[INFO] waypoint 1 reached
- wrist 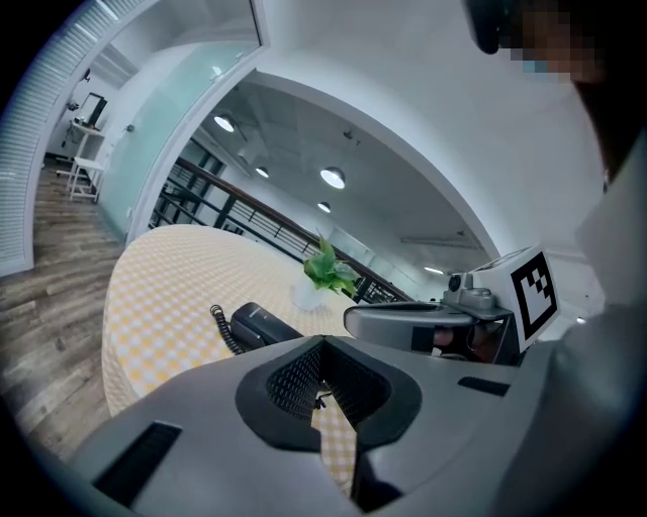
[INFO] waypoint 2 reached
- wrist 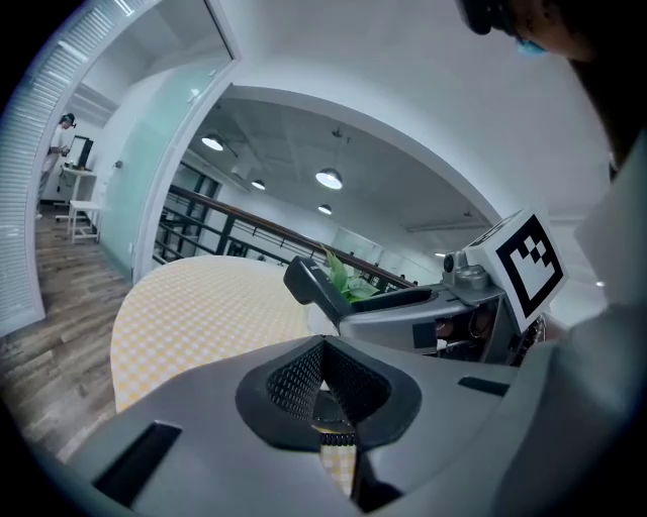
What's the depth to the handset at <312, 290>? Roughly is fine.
15 centimetres.
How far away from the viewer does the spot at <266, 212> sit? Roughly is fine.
594 centimetres.
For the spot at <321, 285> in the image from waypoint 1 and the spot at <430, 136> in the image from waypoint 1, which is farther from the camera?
The spot at <430, 136> in the image from waypoint 1.
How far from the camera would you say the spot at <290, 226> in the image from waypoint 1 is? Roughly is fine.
115 centimetres.
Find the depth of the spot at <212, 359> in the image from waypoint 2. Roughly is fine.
18 centimetres.
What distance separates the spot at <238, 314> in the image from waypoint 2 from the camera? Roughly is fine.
32 centimetres.
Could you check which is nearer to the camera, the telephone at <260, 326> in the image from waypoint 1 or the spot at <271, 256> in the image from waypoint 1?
The telephone at <260, 326> in the image from waypoint 1.
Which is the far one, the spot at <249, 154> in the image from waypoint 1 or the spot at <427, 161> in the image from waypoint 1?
The spot at <249, 154> in the image from waypoint 1.
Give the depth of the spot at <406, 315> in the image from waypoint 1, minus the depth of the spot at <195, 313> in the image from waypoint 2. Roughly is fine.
-15 centimetres.
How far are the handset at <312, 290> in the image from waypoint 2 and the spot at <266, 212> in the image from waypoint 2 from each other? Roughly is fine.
654 centimetres.
